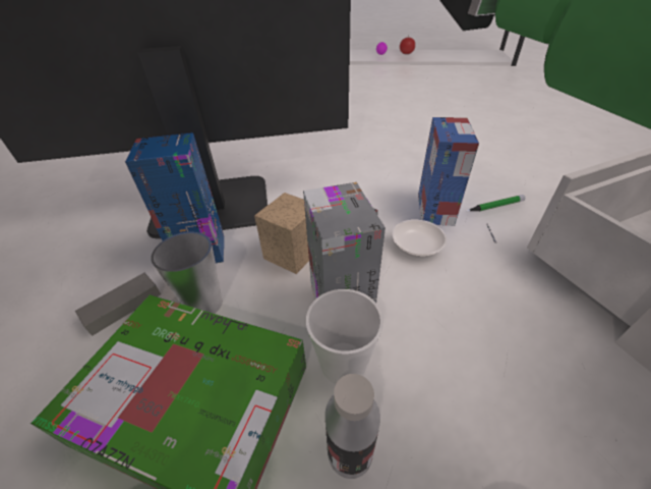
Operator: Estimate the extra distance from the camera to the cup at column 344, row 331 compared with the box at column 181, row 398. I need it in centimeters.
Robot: 9.4 cm
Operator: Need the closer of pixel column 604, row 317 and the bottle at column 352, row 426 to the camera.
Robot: The bottle at column 352, row 426
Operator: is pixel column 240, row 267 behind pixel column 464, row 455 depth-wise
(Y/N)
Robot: Y
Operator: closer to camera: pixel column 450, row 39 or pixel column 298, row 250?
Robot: Pixel column 298, row 250
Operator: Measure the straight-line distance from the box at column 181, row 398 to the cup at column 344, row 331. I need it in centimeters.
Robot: 19.1 cm
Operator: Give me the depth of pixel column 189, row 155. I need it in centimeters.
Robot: 42.7 cm
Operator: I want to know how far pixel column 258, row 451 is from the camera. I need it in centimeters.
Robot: 30.1 cm
